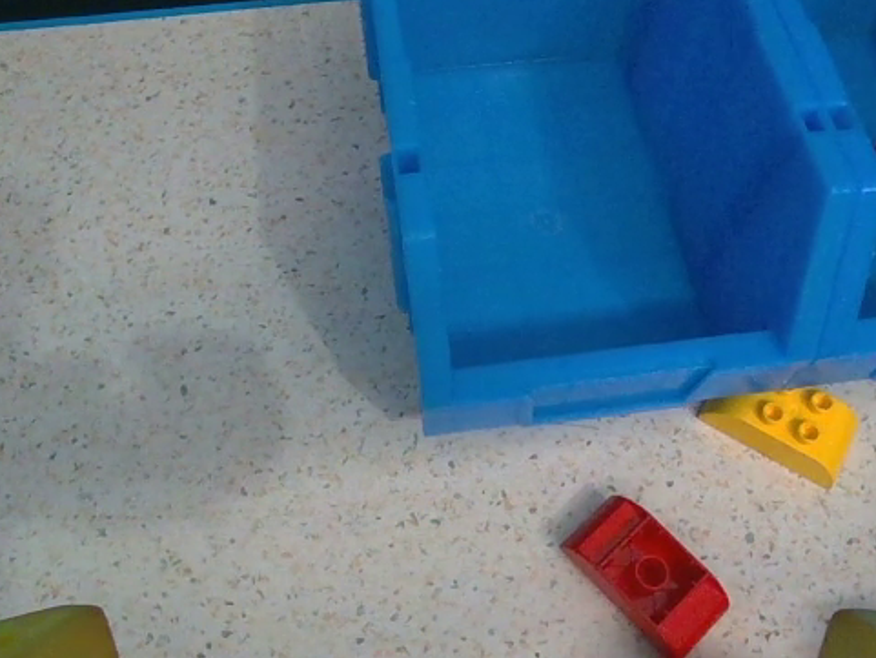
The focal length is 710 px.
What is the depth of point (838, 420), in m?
0.302
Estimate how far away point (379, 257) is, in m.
0.352
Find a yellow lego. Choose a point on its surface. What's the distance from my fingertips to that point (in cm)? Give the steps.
Where the fingertips would meet: pixel (462, 647), depth: about 9.3 cm
Yellow lego: pixel (804, 429), depth: about 29.7 cm
Ahead = object depth - fingertip depth = 29.7 - 9.3 = 20.4 cm
Right of the fingertips: about 14.7 cm
Down from the fingertips: about -1.7 cm
Distance = sqrt(ahead^2 + right^2 + down^2) = sqrt(20.4^2 + 14.7^2 + (-1.7)^2) = 25.2 cm
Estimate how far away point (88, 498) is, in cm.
30.1
